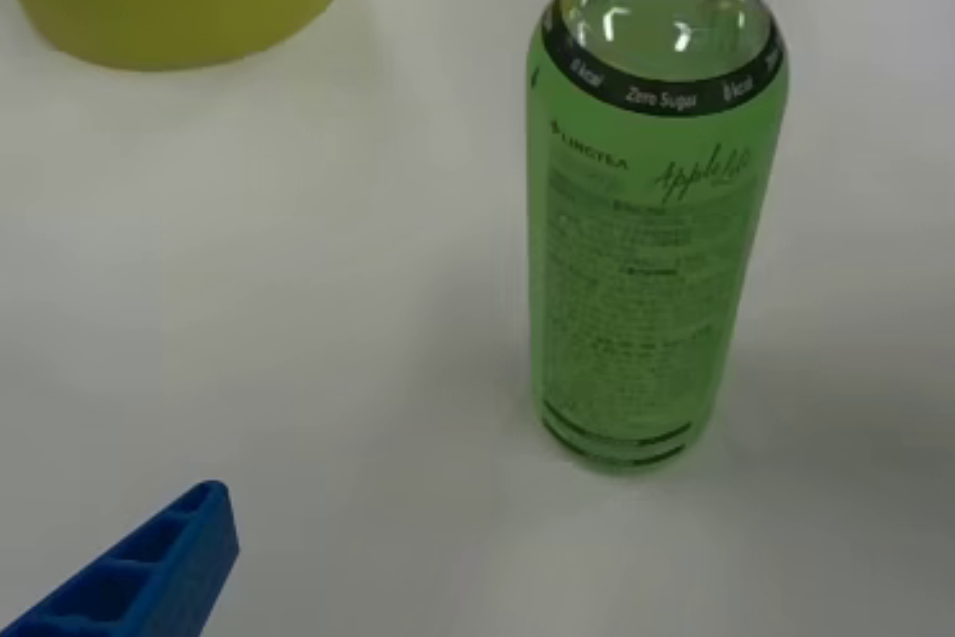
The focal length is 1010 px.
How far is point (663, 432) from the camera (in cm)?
31.6
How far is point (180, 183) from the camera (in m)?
0.41
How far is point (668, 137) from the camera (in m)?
0.22
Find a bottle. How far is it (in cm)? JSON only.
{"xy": [653, 104], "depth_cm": 21.7}
